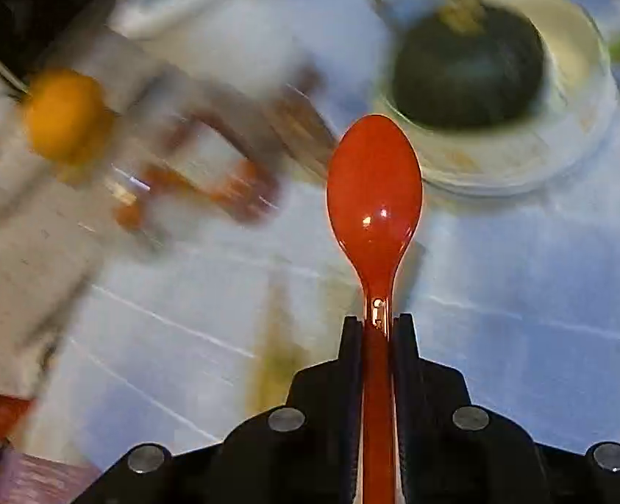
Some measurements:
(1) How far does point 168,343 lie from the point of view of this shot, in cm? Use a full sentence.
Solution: Relative to the camera, point 168,343 sits at a depth of 38.9 cm.
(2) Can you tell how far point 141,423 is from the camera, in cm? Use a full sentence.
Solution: Seen from the camera, point 141,423 lies at a depth of 36.6 cm.
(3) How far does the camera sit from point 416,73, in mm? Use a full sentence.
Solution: Seen from the camera, point 416,73 lies at a depth of 244 mm.
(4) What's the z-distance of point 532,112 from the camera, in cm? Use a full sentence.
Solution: Point 532,112 is at a depth of 22.3 cm.
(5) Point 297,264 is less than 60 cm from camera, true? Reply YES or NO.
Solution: YES
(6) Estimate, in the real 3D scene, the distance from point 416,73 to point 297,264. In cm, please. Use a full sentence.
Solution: A straight line from point 416,73 to point 297,264 would be 17.3 cm long.
